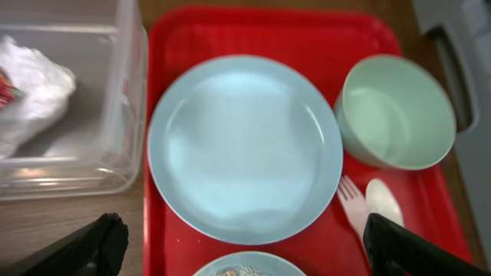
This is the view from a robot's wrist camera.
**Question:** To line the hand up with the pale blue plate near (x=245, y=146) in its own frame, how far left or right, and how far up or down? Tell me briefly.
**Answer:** Shift 0.001m right and 0.046m down.

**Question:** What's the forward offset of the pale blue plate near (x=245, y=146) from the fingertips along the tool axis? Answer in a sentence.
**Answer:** For the fingertips to be even with the pale blue plate near (x=245, y=146), the arm must advance 0.154m.

